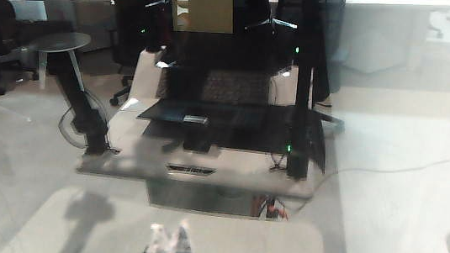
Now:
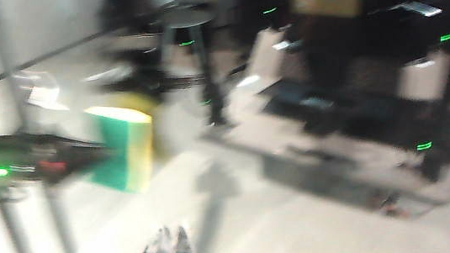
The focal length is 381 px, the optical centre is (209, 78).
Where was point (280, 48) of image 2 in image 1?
[162, 67]
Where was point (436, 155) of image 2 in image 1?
[303, 154]
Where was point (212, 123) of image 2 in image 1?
[92, 153]
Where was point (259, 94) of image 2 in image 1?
[140, 117]
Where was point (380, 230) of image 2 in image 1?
[260, 234]
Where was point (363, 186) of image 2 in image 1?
[244, 193]
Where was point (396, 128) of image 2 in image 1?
[268, 134]
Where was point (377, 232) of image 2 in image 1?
[258, 237]
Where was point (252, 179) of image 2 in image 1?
[136, 206]
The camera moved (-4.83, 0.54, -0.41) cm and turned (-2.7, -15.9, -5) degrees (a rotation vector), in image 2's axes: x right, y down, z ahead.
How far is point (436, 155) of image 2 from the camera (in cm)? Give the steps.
Match in image 1: (303, 154)
Lens distortion: small
Corrected for the turn = (303, 154) rotated by (2.7, 15.9, 5) degrees = (418, 157)
Shift in x = 418 - 436 = -18 px
Pixels from centre = 418 - 209 = 209 px
Depth = (focal length * move right - pixels from centre * move ahead) / shift = (381 * (-4.83) - 209 * (-0.41)) / (-18) = (-1840.23 - (-85.69)) / (-18) = -1754.54 / (-18) = 97.5 cm
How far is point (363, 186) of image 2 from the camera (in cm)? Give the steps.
Match in image 1: (244, 193)
Lens distortion: small
Corrected for the turn = (244, 193) rotated by (2.7, 15.9, 5) degrees = (345, 188)
Shift in x = 345 - 363 = -18 px
Pixels from centre = 345 - 209 = 136 px
Depth = (focal length * move right - pixels from centre * move ahead) / shift = (381 * (-4.83) - 136 * (-0.41)) / (-18) = (-1840.23 - (-55.76)) / (-18) = -1784.47 / (-18) = 99.1 cm
